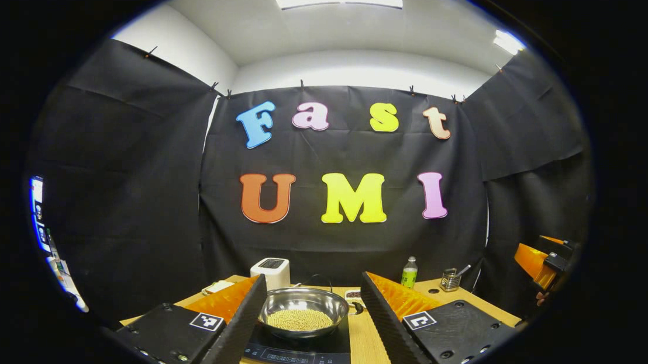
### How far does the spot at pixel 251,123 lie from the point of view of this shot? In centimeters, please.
106.4

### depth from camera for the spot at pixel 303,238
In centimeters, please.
88.0

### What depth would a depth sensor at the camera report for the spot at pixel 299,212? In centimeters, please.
91.7

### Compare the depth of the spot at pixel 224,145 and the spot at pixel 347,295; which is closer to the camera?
spot at pixel 347,295

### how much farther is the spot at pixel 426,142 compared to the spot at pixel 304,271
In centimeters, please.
15.4

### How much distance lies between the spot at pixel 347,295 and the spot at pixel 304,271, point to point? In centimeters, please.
29.9

